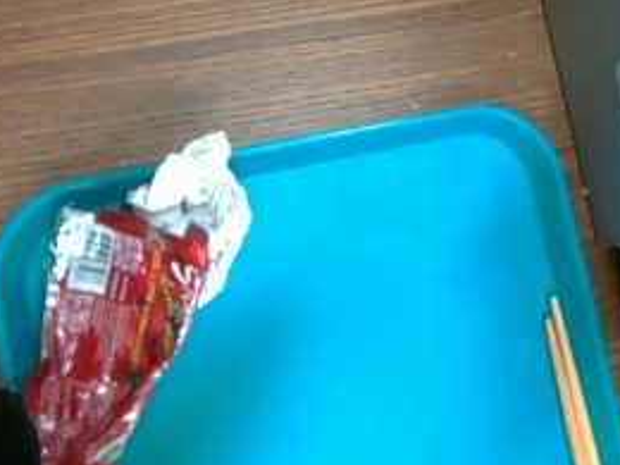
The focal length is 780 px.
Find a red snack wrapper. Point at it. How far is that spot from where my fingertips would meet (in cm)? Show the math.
Where the fingertips would meet: pixel (398, 433), depth: about 9.5 cm
Red snack wrapper: pixel (129, 273), depth: about 35.9 cm
Ahead = object depth - fingertip depth = 35.9 - 9.5 = 26.4 cm
Right of the fingertips: about -12.7 cm
Down from the fingertips: about 1.9 cm
Distance = sqrt(ahead^2 + right^2 + down^2) = sqrt(26.4^2 + (-12.7)^2 + 1.9^2) = 29.4 cm
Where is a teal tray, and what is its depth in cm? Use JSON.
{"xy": [346, 456], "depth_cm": 40.5}
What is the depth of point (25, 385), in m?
0.351
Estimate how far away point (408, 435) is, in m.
0.416
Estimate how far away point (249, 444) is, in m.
0.393
